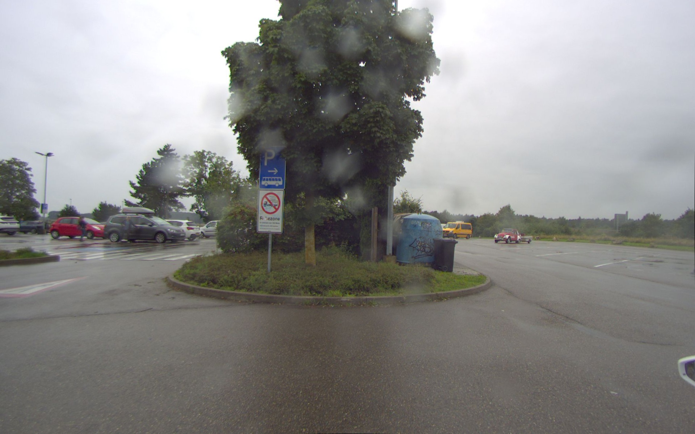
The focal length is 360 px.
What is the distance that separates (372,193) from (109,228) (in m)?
18.9

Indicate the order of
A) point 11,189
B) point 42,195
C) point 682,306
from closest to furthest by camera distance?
point 682,306, point 42,195, point 11,189

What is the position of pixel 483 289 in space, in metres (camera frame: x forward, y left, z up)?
(8.08, -3.03, -1.52)

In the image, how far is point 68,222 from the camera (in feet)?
82.4

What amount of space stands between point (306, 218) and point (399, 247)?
4.25 m

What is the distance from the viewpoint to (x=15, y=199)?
56469mm

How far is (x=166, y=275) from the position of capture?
810cm

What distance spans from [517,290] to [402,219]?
4360mm

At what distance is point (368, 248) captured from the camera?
461 inches

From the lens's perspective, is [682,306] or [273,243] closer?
[682,306]

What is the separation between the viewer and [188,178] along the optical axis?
64.6 metres

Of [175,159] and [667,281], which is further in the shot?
[175,159]

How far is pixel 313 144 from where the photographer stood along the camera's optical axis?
7428 mm

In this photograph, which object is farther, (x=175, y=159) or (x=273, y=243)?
(x=175, y=159)

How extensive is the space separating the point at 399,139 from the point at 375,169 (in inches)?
48.0

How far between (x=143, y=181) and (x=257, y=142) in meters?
62.4

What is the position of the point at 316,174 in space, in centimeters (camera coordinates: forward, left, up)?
(777, 73, 94)

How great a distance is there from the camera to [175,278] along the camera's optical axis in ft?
25.0

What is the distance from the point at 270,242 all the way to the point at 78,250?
17.1 metres

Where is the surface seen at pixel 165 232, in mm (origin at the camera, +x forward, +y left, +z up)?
(22014, 11367, -769)

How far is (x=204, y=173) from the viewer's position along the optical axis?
227 ft

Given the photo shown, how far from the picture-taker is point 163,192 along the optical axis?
5917cm

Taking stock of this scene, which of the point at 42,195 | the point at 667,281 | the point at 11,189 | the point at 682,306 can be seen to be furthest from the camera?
the point at 11,189
